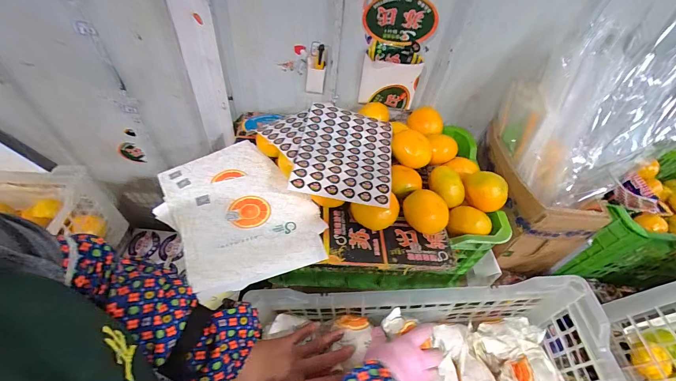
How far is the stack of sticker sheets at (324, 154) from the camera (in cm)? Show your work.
Endpoints: (257, 133), (391, 160)
True span ≈ 24.2 cm
Span in pixels = √((391 − 257)² + (160 − 133)²) = 137 px
Focal length ≈ 300 px
Distance = focal length × true span / span in pixels = 300 × 24.2 / 137 = 53.0 cm
